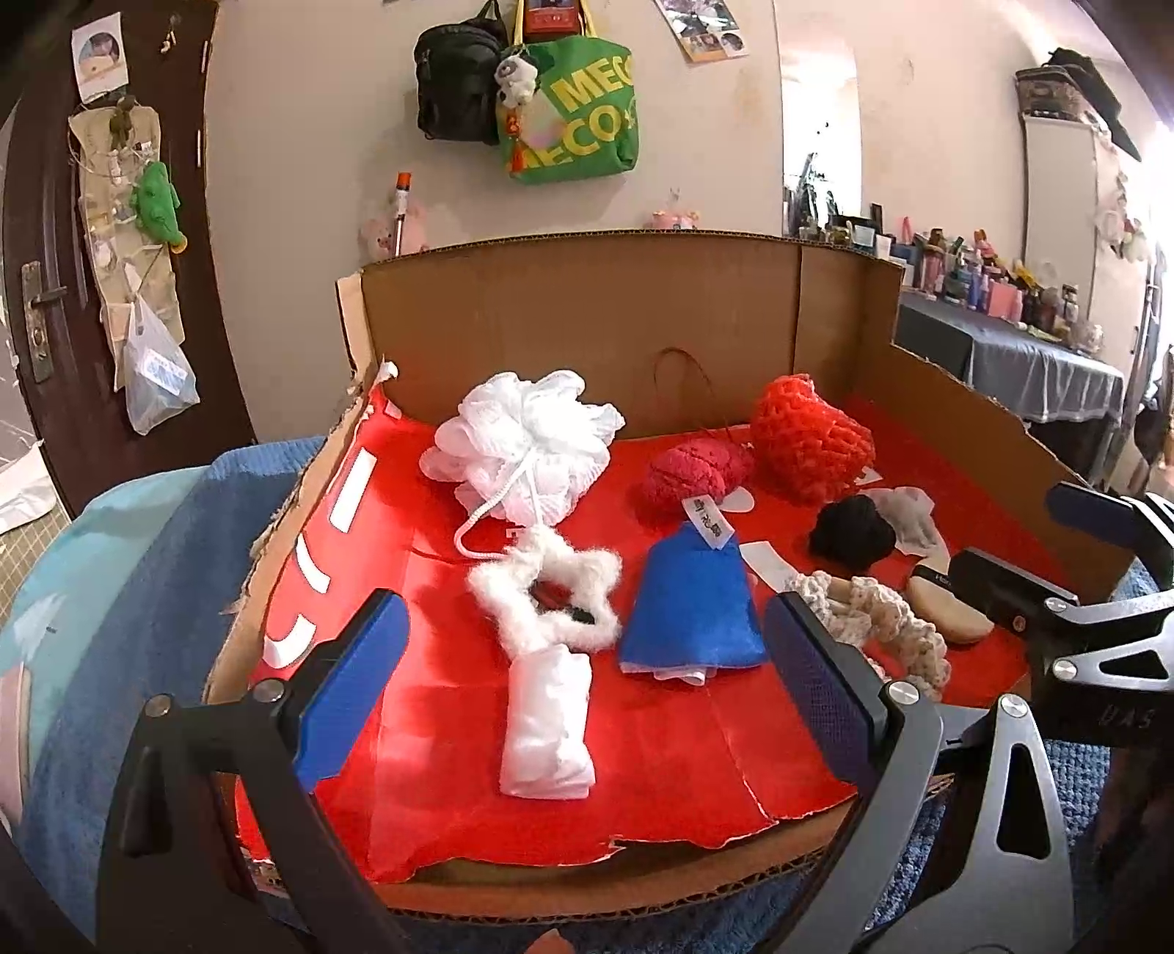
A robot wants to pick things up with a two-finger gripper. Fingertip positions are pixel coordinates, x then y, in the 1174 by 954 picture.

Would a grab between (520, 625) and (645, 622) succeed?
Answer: No

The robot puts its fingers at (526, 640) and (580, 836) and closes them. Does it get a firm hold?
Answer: No

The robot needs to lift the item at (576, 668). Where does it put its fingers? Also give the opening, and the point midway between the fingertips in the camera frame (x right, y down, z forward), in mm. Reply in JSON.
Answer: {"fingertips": [[475, 727], [624, 729]], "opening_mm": 49, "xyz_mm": [-11, 84, 129]}

